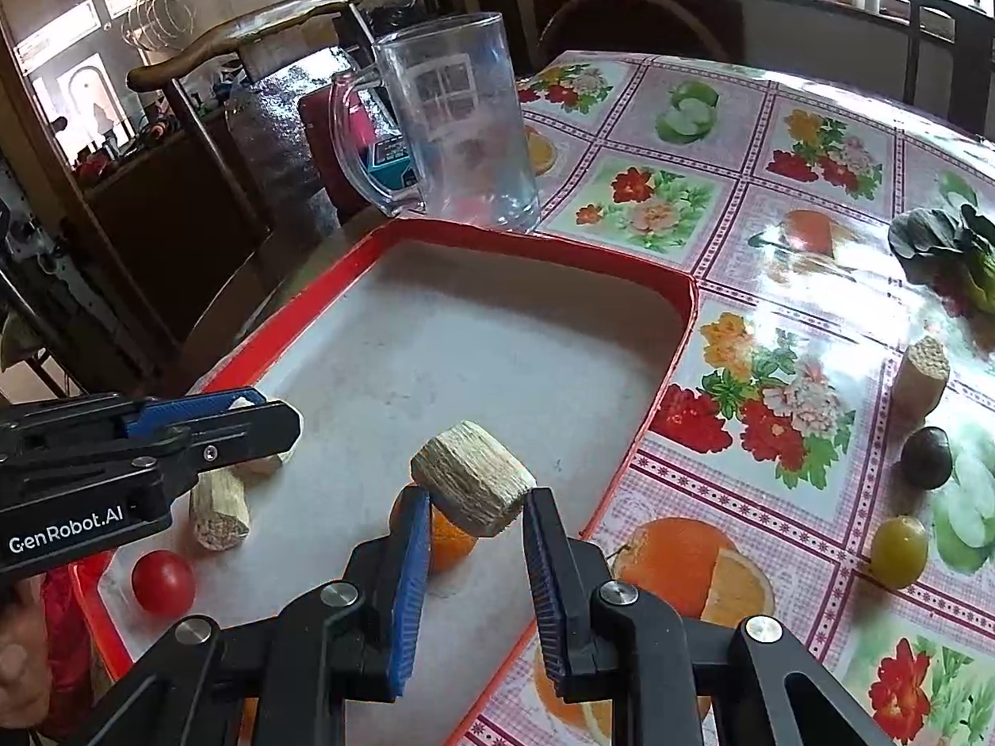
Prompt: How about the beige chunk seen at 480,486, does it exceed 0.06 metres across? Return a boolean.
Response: false

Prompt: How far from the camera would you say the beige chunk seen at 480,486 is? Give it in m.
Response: ~0.116 metres

